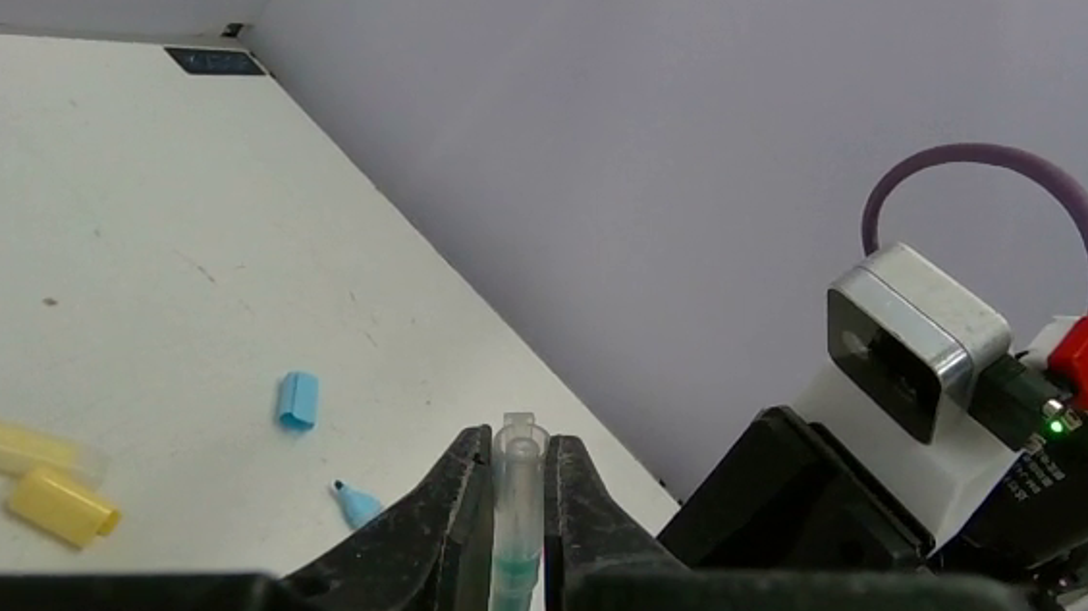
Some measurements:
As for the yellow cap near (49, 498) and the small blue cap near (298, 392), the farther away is the small blue cap.
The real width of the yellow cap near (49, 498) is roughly 2.4 cm.
